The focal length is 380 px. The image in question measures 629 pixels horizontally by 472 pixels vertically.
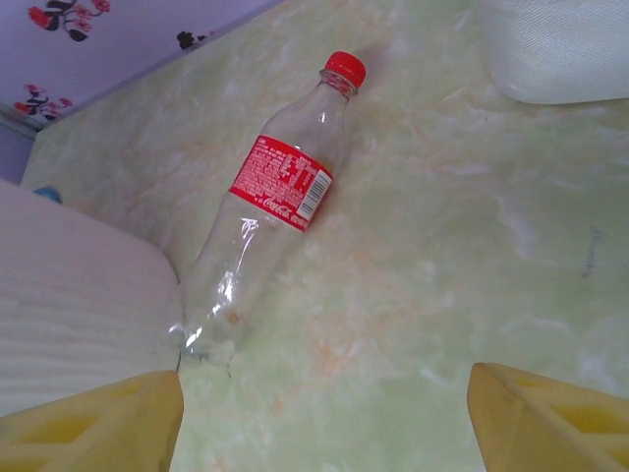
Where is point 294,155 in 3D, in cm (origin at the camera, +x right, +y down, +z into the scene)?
(-1.5, -5.3, 25.2)

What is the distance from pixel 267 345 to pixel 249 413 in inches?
1.93

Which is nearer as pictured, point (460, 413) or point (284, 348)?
point (460, 413)

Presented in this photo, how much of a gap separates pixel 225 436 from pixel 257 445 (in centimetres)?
2.9

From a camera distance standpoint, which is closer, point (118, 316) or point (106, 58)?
point (118, 316)

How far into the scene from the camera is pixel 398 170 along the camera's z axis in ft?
0.892

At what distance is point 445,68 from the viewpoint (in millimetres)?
278

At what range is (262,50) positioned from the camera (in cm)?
39.6

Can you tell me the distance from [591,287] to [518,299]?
3.4 cm

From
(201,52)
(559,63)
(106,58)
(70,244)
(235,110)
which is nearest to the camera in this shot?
(559,63)

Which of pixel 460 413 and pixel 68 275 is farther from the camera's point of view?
pixel 68 275

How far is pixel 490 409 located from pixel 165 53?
1.920ft

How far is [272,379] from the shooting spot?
0.273 metres

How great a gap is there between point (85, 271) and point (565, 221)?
304mm

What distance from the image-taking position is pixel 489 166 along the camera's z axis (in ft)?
0.786

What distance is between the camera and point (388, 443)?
0.221 meters

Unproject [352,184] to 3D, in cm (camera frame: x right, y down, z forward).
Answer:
(2.6, -3.9, 28.8)

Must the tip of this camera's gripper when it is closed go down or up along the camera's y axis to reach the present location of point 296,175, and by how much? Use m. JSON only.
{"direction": "up", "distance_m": 0.076}

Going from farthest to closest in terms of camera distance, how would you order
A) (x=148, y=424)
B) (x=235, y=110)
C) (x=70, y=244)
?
(x=235, y=110) > (x=70, y=244) > (x=148, y=424)

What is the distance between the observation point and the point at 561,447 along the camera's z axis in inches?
2.29

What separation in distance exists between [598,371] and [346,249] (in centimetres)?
15.7

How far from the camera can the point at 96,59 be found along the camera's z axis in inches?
21.35

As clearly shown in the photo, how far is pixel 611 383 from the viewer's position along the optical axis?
0.587 feet

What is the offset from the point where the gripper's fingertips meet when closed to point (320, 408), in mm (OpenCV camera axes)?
(1, 75, 155)

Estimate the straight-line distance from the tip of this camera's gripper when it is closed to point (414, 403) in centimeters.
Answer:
15.1

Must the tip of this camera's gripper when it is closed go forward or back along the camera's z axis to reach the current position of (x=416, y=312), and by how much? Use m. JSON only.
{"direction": "forward", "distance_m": 0.143}

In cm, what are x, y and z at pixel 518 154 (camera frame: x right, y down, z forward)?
(12.3, -5.0, 23.3)
